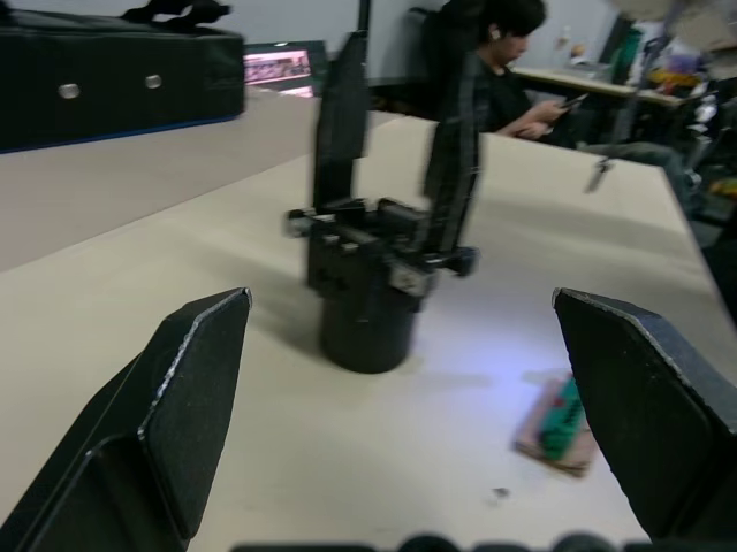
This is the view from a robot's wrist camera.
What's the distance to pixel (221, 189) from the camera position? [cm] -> 38.9 cm
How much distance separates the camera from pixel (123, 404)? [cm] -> 6.2 cm
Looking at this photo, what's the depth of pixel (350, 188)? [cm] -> 20.9 cm
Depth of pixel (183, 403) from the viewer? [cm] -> 6.8 cm
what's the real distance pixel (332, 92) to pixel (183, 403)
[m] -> 0.146 m
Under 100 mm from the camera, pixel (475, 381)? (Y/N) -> N
